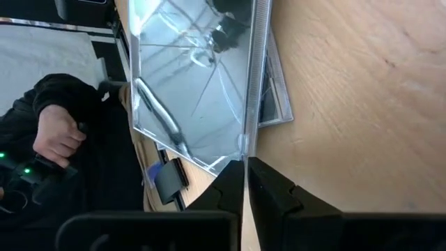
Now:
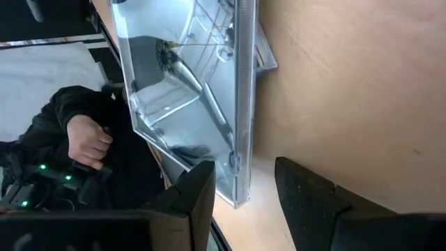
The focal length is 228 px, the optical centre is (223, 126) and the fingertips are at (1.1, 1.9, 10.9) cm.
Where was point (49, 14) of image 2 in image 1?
[71, 11]
